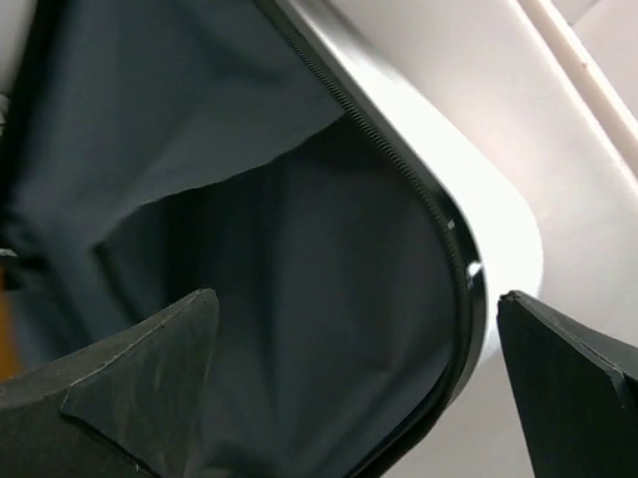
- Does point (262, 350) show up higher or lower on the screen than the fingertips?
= lower
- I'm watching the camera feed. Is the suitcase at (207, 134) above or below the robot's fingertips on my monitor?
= above
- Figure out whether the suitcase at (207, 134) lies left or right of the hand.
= left
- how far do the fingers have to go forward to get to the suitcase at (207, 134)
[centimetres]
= 15.7
